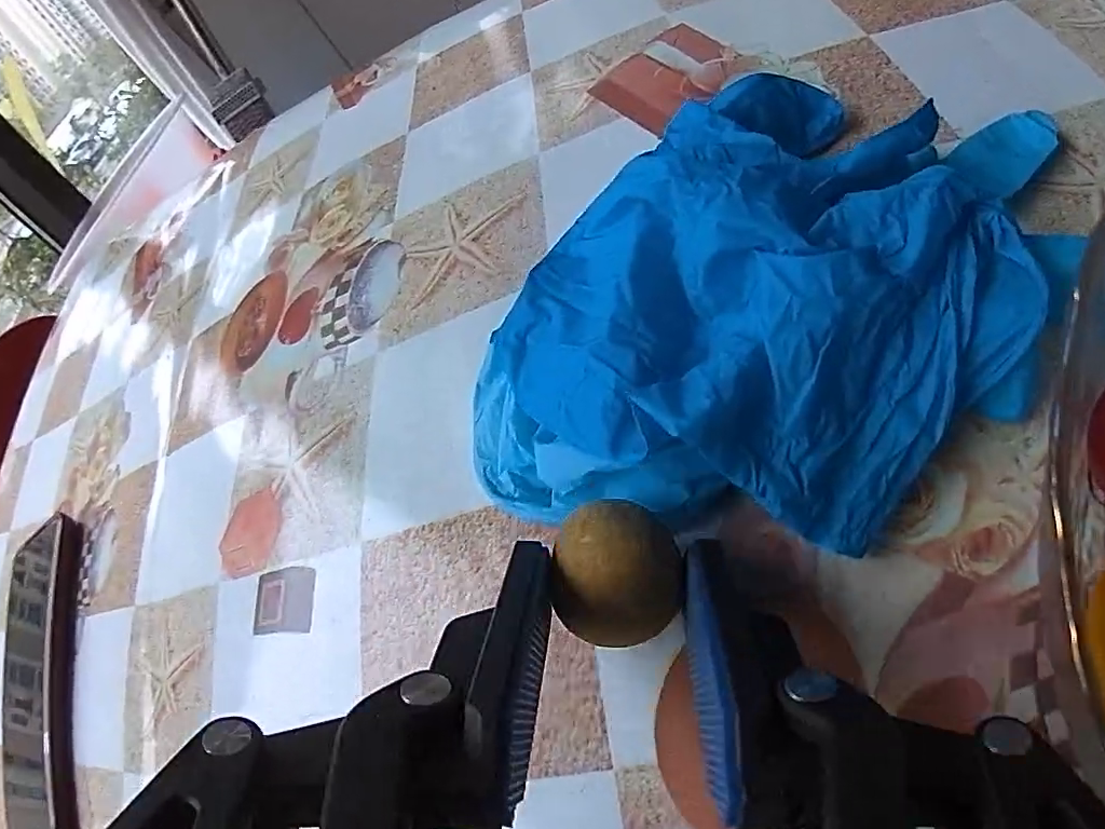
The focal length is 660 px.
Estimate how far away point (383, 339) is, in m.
0.207
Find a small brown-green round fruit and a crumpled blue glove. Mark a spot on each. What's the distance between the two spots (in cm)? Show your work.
Small brown-green round fruit: pixel (616, 572), depth ≈ 11.4 cm
Crumpled blue glove: pixel (771, 329), depth ≈ 11.1 cm
Offset in the image plane ≈ 5.0 cm
Depth offset = 11.4 − 11.1 = 0.3 cm
Total distance = √(offset in the image plane² + depth offset²) = √(5.0² + 0.3²) = 5.0 cm
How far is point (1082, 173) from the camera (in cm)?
14.0
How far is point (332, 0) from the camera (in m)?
1.116
